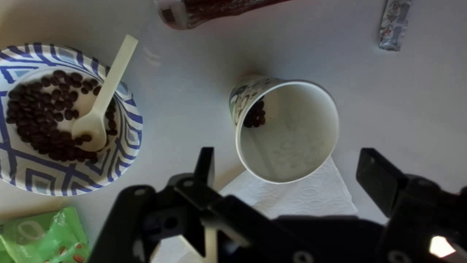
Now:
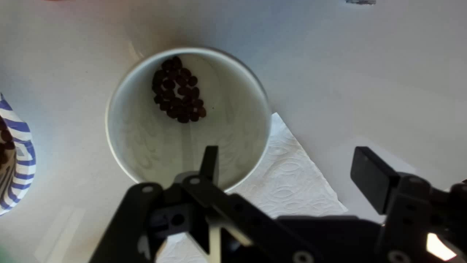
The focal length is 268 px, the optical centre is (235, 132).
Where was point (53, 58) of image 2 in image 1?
[160, 69]
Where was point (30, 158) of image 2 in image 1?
[138, 144]
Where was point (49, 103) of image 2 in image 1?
[149, 102]
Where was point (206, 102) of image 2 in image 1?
[267, 113]
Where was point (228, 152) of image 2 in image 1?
[295, 152]
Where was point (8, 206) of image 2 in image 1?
[112, 180]
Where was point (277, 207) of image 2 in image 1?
[303, 203]
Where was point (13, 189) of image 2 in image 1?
[120, 166]
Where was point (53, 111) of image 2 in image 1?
[150, 109]
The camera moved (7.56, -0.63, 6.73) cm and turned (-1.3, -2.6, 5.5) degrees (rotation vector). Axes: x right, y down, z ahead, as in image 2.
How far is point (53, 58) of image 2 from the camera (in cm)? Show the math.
Same point in image 1: (160, 69)
Lens distortion: small
Without the rotation = (160, 69) rotated by (1.3, 2.6, -5.5) degrees = (167, 70)
Parallax in x = 167 - 53 = 114 px
Pixels from centre = 167 - 235 = -68 px
Depth = (focal length × move right - pixels from centre × move ahead) / parallax = (268 × 7.56 - (-68) × 6.73) / 114 = (2026.08 - (-457.64)) / 114 = 2483.72 / 114 = 21.8 cm
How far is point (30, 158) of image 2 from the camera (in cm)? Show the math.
Same point in image 1: (138, 144)
Lens distortion: small
Without the rotation = (138, 144) rotated by (1.3, 2.6, -5.5) degrees = (153, 146)
Parallax in x = 153 - 30 = 123 px
Pixels from centre = 153 - 235 = -82 px
Depth = (focal length × move right - pixels from centre × move ahead) / parallax = (268 × 7.56 - (-82) × 6.73) / 123 = (2026.08 - (-551.86)) / 123 = 2577.94 / 123 = 21.0 cm
